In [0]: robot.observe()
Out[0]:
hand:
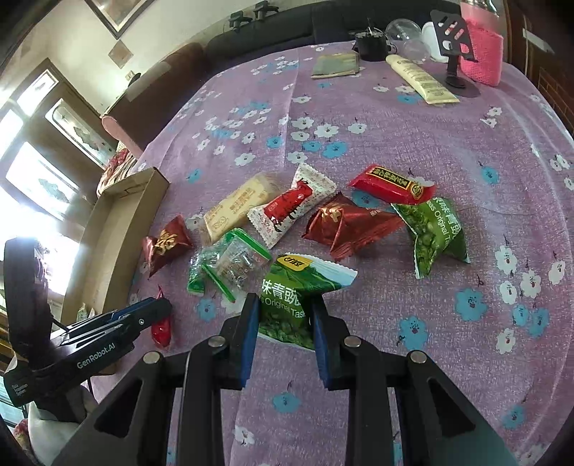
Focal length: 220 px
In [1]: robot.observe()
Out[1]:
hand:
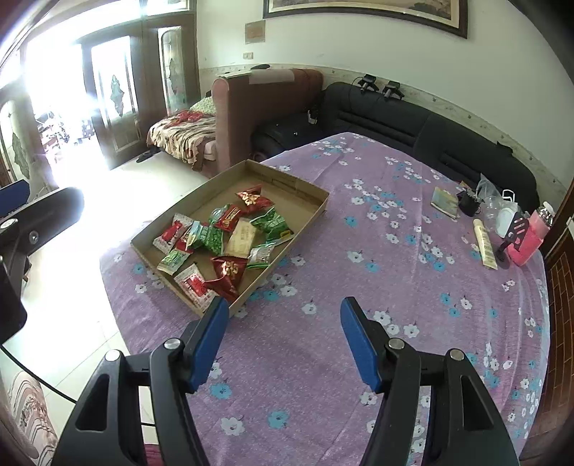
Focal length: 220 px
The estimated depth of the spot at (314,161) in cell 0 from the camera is 20.4 centimeters.
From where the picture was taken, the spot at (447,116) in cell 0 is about 16.6 centimeters away.
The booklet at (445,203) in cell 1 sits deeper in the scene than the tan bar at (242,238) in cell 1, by 12.0 centimeters.
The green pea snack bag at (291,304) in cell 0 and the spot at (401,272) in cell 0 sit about 8.1 centimeters from each other.
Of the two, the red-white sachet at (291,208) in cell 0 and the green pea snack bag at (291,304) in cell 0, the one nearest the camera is the green pea snack bag.
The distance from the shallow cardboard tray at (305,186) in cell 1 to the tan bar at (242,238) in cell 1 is 16.1 centimeters.
